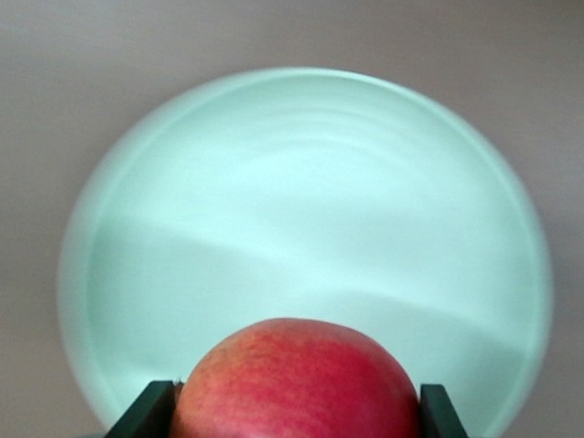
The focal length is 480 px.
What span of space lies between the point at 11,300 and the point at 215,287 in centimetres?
11.0

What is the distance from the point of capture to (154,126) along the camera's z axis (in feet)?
0.802

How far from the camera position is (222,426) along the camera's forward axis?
0.124m

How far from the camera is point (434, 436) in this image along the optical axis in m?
0.123

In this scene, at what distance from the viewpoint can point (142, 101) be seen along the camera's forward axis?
243mm

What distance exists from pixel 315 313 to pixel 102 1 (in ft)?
0.604

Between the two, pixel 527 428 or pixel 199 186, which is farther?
pixel 527 428

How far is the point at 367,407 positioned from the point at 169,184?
154 millimetres

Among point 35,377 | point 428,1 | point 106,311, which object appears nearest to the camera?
point 428,1

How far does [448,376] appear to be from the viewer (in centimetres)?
25.5

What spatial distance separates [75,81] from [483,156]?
202mm

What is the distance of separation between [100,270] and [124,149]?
0.061 meters

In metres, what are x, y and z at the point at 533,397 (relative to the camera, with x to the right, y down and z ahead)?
(0.136, 0.101, 0.259)

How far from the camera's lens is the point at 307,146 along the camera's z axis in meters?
0.237

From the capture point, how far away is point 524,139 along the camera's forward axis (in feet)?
0.763

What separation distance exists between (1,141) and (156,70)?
86mm

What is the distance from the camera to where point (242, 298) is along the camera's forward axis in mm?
255

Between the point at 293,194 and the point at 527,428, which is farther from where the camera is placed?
the point at 527,428

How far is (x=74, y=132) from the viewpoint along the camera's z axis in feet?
0.814

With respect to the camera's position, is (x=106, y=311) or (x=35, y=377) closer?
(x=106, y=311)

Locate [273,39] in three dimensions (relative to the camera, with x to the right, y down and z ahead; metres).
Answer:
(-0.008, -0.086, 0.233)

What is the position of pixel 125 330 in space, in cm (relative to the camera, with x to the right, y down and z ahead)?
(-8.4, 5.7, 25.2)

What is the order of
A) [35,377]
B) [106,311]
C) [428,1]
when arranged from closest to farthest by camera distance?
1. [428,1]
2. [106,311]
3. [35,377]
